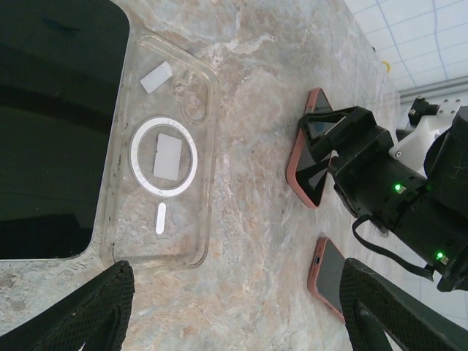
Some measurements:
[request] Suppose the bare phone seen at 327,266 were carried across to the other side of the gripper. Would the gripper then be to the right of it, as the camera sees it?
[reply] yes
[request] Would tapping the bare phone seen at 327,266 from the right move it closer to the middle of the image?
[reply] yes
